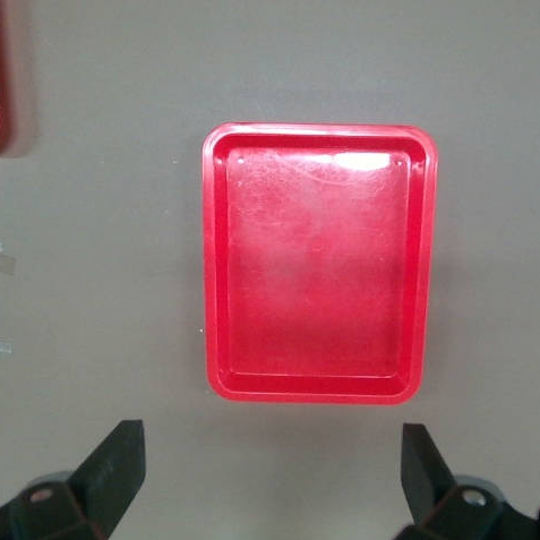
- Grasp planning: width of the plain red tray at x=319, y=210?
a. 21.3 in
b. 10.3 in
c. 44.0 in
d. 5.0 in
- b. 10.3 in
